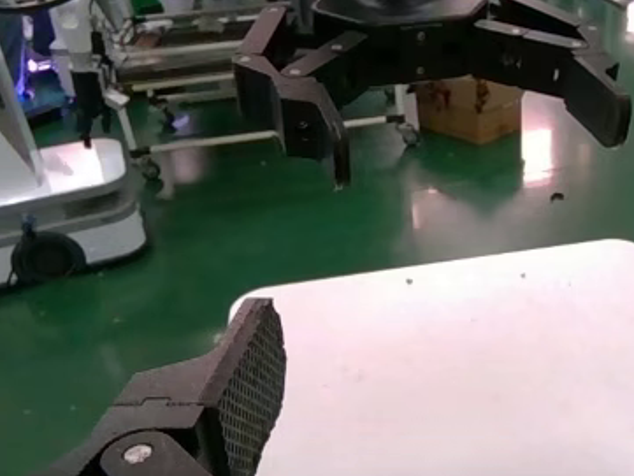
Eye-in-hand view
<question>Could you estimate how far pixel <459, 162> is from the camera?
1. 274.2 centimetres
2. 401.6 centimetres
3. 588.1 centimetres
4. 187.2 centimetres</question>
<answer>1.</answer>
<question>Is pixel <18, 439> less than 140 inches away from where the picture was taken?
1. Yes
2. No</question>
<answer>1.</answer>
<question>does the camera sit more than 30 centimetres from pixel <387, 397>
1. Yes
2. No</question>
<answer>1.</answer>
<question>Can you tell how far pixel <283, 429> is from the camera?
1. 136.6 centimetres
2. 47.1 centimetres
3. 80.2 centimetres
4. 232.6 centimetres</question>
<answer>3.</answer>
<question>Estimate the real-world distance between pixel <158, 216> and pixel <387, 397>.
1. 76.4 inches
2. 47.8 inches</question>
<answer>1.</answer>
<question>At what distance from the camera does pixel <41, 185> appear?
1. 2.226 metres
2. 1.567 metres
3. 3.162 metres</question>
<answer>1.</answer>
